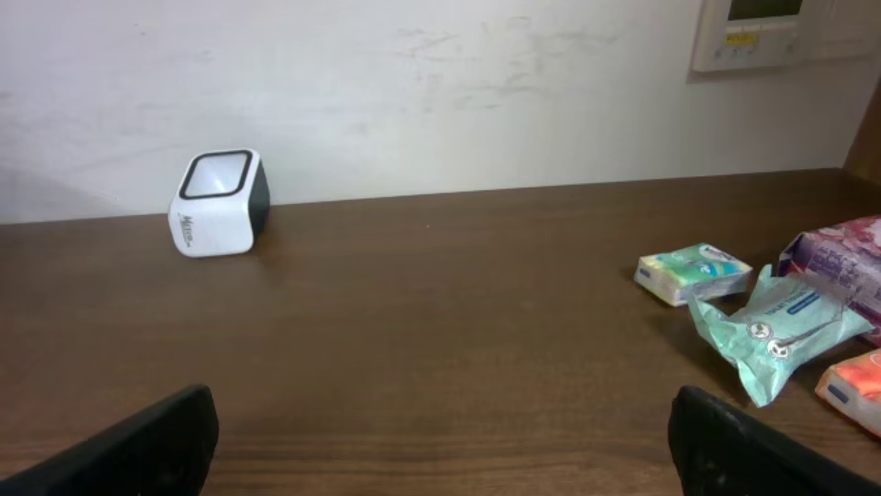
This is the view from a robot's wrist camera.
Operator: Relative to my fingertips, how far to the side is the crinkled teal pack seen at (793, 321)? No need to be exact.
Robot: Right: 24 centimetres
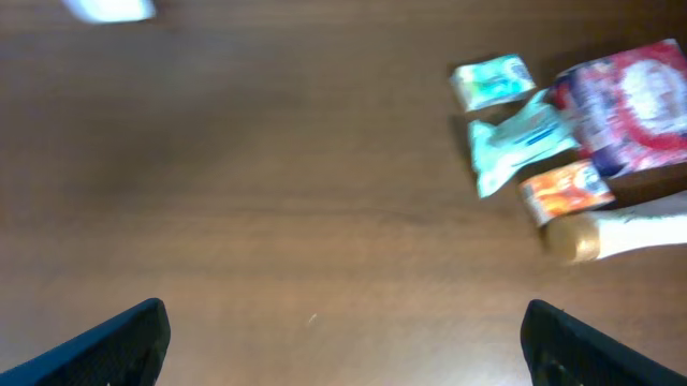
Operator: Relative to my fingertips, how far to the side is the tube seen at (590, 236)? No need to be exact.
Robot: Right: 24 centimetres
